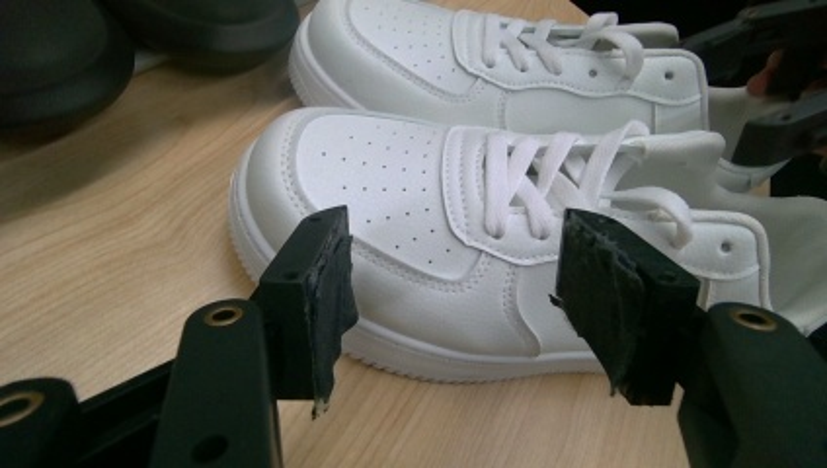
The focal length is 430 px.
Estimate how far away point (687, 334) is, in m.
0.072
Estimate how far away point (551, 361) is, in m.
0.174
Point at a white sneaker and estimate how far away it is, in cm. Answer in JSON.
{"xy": [455, 219], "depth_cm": 15.1}
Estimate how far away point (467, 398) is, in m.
0.186
